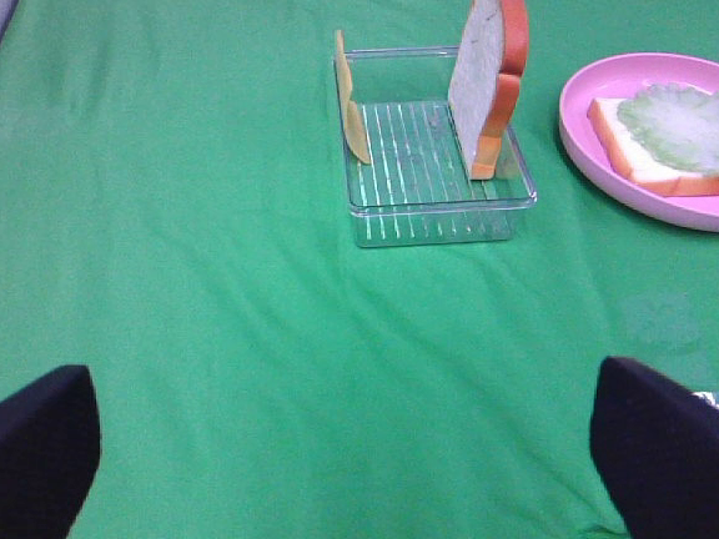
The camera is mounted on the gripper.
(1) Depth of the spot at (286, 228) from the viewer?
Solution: 470 mm
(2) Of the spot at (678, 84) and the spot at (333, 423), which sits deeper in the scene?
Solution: The spot at (678, 84)
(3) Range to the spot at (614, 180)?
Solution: 472 mm
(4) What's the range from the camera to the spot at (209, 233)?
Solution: 464 mm
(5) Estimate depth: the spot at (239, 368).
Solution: 397 mm
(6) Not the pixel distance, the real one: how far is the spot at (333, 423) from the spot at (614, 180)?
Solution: 280 mm
